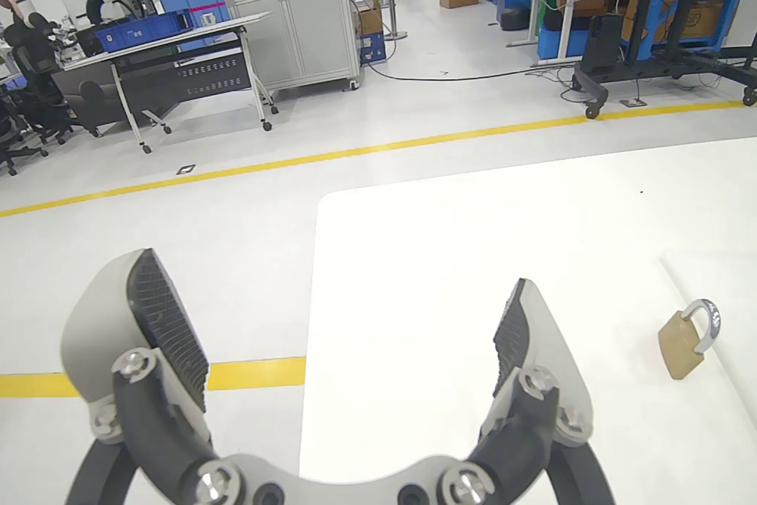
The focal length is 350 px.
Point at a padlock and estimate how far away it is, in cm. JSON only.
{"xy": [686, 345], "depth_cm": 24.8}
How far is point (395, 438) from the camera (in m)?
0.27
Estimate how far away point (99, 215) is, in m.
2.10
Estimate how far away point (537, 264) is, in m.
0.36
